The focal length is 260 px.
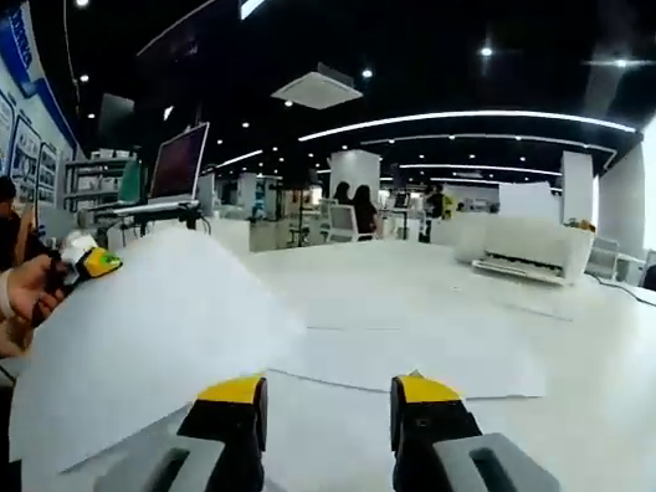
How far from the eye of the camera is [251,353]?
21.3 centimetres

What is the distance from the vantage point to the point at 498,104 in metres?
2.96

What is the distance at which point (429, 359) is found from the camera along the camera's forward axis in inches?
8.41

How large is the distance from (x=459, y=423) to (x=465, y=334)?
0.23 m

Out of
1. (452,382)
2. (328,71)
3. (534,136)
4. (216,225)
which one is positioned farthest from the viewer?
(534,136)

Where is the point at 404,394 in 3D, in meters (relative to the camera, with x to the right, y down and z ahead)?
(0.029, 0.055, 0.084)

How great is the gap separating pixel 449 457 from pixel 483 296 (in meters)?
0.43

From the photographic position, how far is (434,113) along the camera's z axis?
3.66 m

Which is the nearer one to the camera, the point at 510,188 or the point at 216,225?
the point at 510,188

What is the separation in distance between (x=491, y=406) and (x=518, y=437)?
1.50 inches

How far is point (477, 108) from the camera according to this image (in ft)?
10.41

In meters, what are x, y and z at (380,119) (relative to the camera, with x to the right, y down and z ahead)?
(0.953, -2.305, 4.327)

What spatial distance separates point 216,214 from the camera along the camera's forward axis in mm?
2521

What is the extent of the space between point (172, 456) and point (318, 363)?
0.564 feet

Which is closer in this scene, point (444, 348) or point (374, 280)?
point (444, 348)

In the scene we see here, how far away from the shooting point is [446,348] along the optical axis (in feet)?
0.76

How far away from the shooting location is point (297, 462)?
0.10 meters

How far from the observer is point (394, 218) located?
3.78m

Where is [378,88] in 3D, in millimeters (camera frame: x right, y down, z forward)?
(747, -2367, 3382)

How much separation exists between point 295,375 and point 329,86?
3527 mm

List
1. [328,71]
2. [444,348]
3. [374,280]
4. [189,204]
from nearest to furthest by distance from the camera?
[444,348] < [374,280] < [189,204] < [328,71]

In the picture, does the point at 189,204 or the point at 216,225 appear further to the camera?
the point at 216,225

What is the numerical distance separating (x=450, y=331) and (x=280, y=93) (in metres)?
3.76
